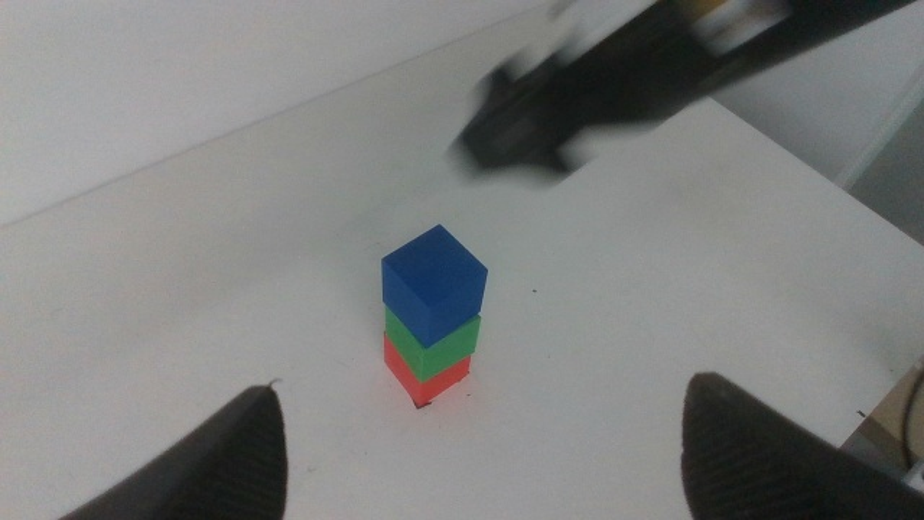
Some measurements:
**The blue cube closer than 0.1 m to the fingertips?
A. No B. Yes**
A

